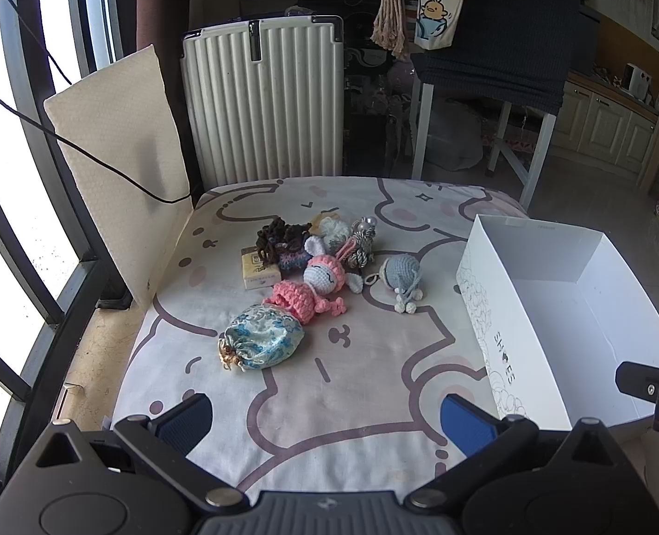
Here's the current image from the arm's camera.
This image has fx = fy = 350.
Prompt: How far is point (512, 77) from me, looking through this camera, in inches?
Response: 26 in

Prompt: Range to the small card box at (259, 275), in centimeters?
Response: 49 cm

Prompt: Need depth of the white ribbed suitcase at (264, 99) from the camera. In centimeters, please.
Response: 67 cm

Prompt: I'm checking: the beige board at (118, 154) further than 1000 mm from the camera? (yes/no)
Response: no

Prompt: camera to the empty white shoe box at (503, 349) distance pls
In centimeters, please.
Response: 35 cm

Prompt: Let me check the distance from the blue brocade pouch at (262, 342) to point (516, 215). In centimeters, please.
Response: 61 cm

